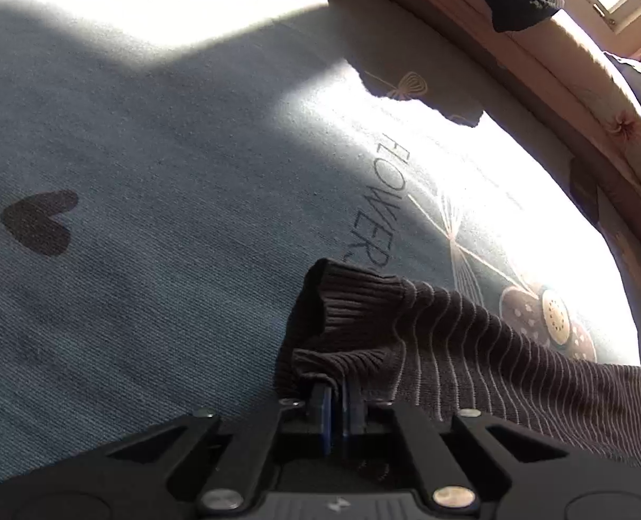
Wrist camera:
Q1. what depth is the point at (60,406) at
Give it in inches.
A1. about 4.7 inches

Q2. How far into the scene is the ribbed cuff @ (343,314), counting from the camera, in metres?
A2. about 0.169 metres

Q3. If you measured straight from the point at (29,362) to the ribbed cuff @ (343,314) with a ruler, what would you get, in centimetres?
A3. about 13.5 centimetres

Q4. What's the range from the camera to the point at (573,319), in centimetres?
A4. about 33.9 centimetres

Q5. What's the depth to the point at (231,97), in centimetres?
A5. about 24.0 centimetres

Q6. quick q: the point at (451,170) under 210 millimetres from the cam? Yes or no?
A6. no

